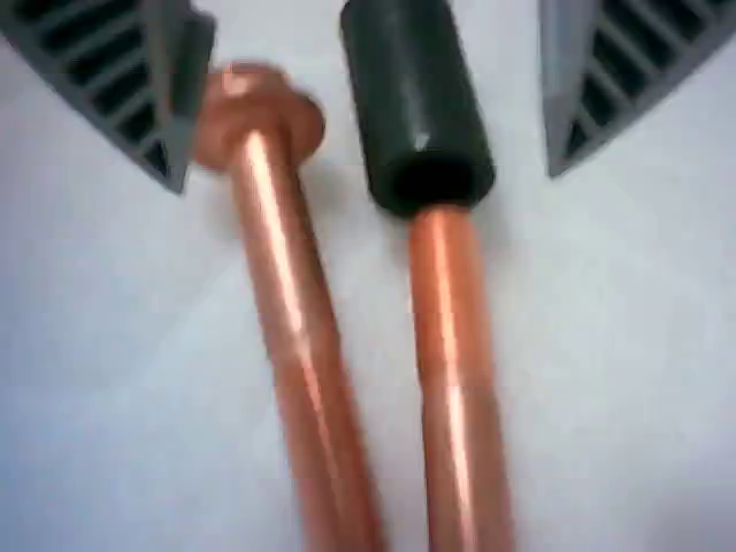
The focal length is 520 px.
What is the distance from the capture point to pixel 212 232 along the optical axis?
0.552 feet

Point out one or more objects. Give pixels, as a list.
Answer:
- bare bolt (289, 323)
- sleeved bolt (454, 346)
